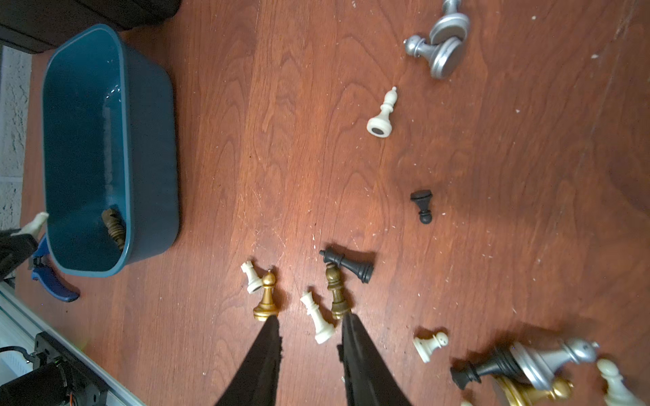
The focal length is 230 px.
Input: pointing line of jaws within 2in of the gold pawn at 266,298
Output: No
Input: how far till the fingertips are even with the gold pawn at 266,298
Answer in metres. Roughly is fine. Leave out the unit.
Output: 0.10
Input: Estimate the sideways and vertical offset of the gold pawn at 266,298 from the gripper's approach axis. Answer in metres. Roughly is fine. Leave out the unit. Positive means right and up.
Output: [-0.05, -0.09]
